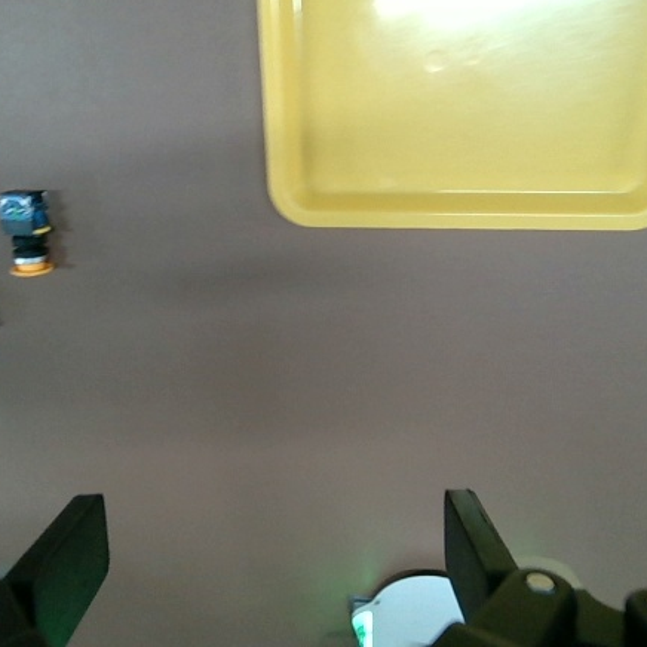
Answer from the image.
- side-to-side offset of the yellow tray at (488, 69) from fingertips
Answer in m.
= right 0.153
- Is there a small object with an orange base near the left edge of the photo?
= Yes, a small object with an orange base is near the left edge.
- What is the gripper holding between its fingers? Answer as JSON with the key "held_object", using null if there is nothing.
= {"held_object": null}
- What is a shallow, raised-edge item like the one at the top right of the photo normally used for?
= It is normally used for holding or carrying items.
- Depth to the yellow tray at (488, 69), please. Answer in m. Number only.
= 0.454
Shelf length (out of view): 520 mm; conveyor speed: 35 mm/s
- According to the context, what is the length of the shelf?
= 520 mm
